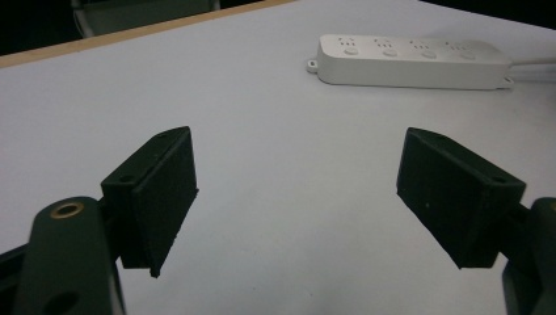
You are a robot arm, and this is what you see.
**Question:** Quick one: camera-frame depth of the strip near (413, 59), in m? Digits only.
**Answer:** 0.302

